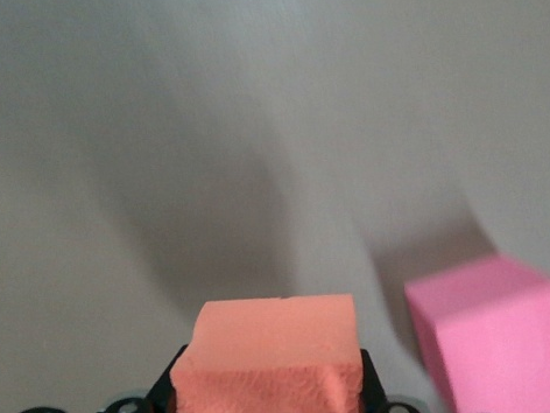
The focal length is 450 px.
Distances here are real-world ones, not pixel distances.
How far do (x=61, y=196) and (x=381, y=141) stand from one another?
0.577 ft

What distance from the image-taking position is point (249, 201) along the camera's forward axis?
248mm

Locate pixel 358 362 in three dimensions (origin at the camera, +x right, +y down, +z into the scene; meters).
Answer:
(0.023, 0.044, 0.125)

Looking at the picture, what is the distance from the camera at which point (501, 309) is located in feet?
0.631

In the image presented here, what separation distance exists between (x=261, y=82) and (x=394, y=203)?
0.097 meters

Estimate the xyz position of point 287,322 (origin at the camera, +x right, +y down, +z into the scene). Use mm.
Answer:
(4, 39, 152)

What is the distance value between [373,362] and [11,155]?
0.230 meters

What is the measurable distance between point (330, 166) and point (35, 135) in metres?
0.158

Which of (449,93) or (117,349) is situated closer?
(449,93)

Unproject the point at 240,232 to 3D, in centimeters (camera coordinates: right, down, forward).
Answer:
(-1.9, 1.4, 25.0)

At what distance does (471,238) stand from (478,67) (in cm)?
9.3

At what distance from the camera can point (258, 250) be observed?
0.823ft

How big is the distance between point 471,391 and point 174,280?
0.161 meters

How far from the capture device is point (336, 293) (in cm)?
25.2

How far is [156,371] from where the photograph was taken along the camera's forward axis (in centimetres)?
26.1

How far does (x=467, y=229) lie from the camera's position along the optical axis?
0.246 meters

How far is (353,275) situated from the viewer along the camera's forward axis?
0.251 meters

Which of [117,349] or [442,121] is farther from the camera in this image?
[117,349]

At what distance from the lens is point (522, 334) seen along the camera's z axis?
7.55 inches

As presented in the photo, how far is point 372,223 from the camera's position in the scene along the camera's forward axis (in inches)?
9.74
